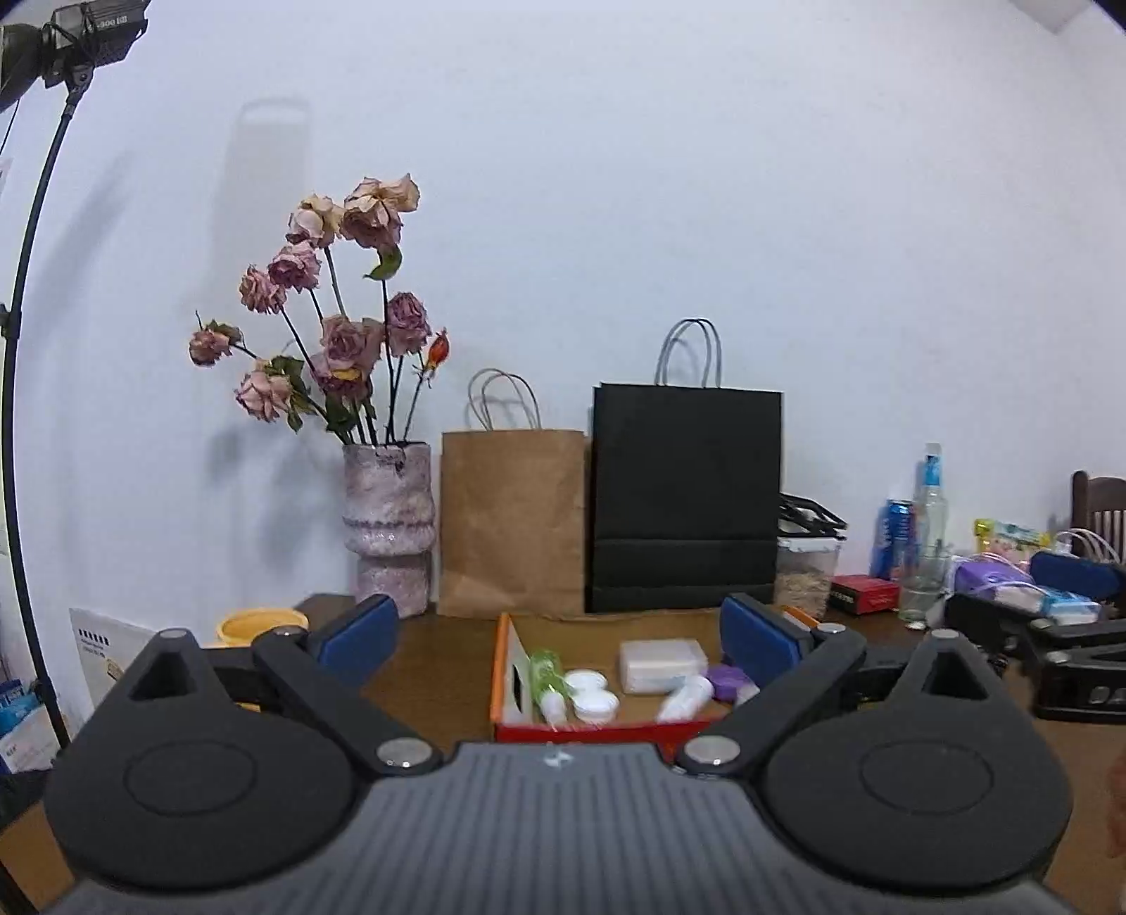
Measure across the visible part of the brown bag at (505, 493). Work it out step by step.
Real span ≈ 20.6 cm
Edge pixels: (440, 493), (584, 495)
Span in pixels = √((584 - 440)² + (495 - 493)²) = 144 px
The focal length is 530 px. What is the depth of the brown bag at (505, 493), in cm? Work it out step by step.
Distance from the camera = focal length · real span / span in pixels = 530 · 20.6 / 144 = 75.8 cm
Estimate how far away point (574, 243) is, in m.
0.742
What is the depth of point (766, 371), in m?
0.756
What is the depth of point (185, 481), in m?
0.778
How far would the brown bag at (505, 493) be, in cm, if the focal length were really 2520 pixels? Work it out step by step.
Distance from the camera = focal length · real span / span in pixels = 2520 · 20.6 / 144 = 360.5 cm
